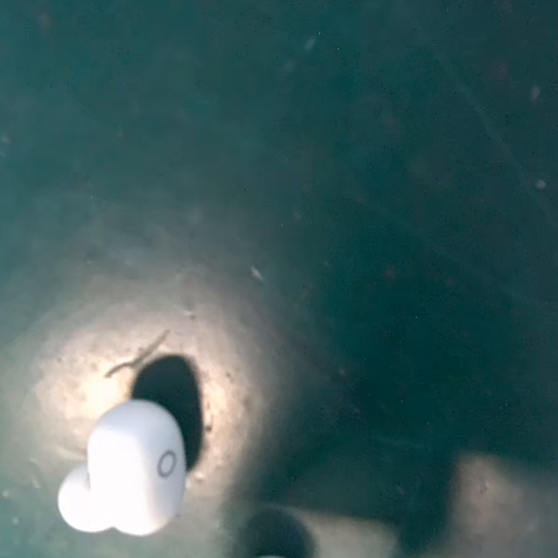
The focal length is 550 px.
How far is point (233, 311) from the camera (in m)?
0.091
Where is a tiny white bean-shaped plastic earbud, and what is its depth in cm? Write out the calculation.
Pixel: (123, 490)
Endpoints: (118, 530), (127, 401)
Size in the image = √((127 - 118)² + (530 - 401)²) = 129 px
Physical size ≈ 2.0 cm
Distance from the camera = focal length · physical size / size in the image = 550 · 2.0 / 129 = 8.5 cm
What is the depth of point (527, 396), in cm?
8.9
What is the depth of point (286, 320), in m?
0.091
